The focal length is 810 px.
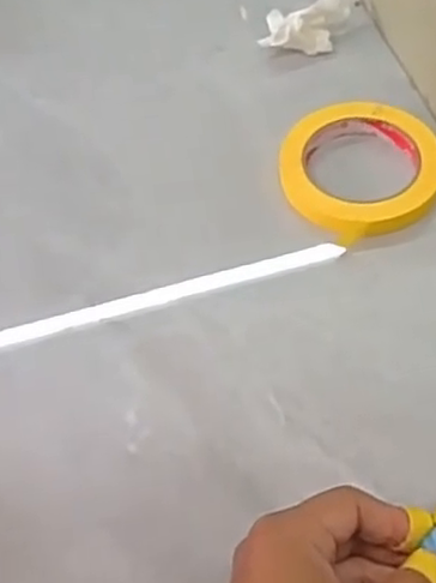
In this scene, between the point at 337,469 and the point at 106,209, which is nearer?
the point at 337,469

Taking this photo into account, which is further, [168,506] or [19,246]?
[19,246]

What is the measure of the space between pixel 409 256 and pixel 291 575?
0.766 feet

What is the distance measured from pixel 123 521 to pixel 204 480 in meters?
0.045

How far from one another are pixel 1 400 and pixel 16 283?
0.080 metres

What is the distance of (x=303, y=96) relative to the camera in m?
0.580

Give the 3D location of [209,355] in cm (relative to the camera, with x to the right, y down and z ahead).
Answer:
(-0.5, 3.6, 47.3)

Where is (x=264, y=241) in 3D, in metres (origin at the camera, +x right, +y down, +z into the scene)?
(0.030, -0.032, 0.519)

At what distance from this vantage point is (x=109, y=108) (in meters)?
0.603

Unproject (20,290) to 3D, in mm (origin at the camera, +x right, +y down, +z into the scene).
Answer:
(-122, -1, 517)

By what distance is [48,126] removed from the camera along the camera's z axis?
59.9cm

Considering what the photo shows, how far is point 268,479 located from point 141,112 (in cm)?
29.6

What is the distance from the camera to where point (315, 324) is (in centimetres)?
48.2

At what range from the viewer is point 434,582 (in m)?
0.350

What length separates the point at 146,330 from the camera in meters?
0.487

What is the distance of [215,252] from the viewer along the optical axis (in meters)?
0.520

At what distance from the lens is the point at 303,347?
1.560 ft

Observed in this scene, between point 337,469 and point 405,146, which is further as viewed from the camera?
point 405,146

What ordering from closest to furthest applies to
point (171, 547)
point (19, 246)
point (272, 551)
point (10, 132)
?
point (272, 551), point (171, 547), point (19, 246), point (10, 132)

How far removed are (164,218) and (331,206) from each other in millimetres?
111

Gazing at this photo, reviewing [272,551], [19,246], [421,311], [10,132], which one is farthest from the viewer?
[10,132]

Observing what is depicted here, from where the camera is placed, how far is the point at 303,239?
51.6 centimetres

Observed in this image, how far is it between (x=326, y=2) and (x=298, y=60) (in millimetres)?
51
